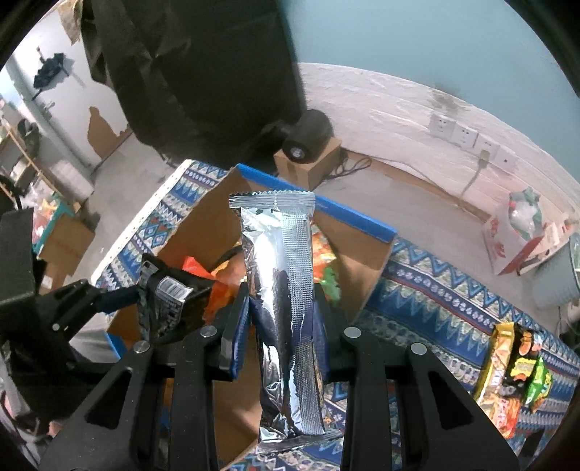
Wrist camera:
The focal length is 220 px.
Question: How far does the spot at (208, 394) lie from the point of view of this shot? A rough figure will do.
Answer: 52 mm.

Question: Please report the distance between the lens and the spot at (362, 317). A rough figure will do.
Answer: 256 mm.

Question: Ranking the spot at (127, 134) and the spot at (390, 210) by distance from the camera, which comes out farther?
Answer: The spot at (127, 134).

Question: Is the spot at (382, 195) less than 400 mm away from where the picture was taken?
Answer: No.

Question: Has the spot at (109, 222) got more than 1900 mm of space between it and the camera?
Answer: No.

Question: Between the spot at (241, 411) and the spot at (127, 134), what's the distance? A rough figure will do.
Answer: 2634 mm.

